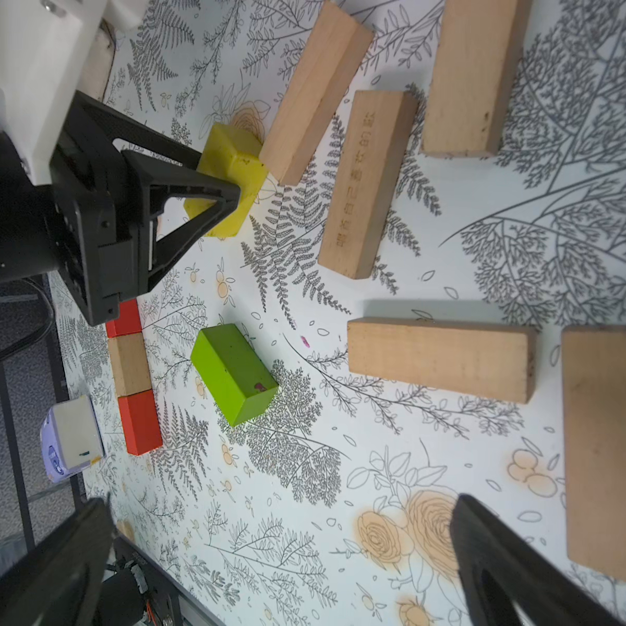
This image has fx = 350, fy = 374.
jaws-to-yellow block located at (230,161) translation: left 28 millimetres / up 71 millimetres / forward 160 millimetres
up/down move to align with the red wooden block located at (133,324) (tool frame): down 94 millimetres
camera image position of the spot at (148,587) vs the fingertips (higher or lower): lower
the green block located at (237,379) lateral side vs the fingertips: left
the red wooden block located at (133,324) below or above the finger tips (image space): above
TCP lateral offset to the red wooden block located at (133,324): left 161 millimetres
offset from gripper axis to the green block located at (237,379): left 26 millimetres / down 50 millimetres
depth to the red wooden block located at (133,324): 388 millimetres
